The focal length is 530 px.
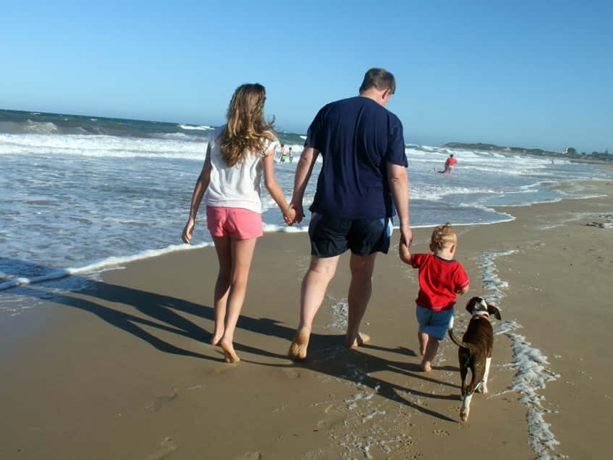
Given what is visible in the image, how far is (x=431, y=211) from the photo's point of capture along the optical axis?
11.0m

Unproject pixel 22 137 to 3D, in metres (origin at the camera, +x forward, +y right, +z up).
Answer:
(23.31, -12.85, 4.17)

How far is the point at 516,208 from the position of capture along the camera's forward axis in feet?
40.5

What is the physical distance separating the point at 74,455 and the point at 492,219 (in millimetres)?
9139

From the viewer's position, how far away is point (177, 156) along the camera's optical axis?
23.2m

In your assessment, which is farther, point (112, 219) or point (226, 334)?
point (112, 219)

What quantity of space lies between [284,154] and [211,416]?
23174 millimetres

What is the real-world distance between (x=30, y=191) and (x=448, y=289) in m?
8.45

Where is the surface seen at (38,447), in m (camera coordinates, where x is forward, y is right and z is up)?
(2.40, -1.25, -1.01)

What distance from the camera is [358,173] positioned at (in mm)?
3271

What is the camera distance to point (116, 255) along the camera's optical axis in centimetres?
589

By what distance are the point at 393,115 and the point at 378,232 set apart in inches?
28.9

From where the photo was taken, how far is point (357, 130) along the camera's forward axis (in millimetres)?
3245

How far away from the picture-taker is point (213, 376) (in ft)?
10.5

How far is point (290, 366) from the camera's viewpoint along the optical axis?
3.40 m

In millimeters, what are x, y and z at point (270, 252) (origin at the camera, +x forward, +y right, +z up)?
(6563, -452, -281)

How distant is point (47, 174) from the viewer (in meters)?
11.8

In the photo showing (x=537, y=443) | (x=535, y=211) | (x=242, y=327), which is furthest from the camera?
(x=535, y=211)

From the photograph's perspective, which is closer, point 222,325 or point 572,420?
point 572,420

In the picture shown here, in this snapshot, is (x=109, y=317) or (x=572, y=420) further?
(x=109, y=317)

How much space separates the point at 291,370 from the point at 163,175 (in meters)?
11.9

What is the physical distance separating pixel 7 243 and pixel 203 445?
15.0 feet

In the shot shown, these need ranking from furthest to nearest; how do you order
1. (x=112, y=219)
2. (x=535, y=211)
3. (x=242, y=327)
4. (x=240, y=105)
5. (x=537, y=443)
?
(x=535, y=211) > (x=112, y=219) > (x=242, y=327) > (x=240, y=105) > (x=537, y=443)
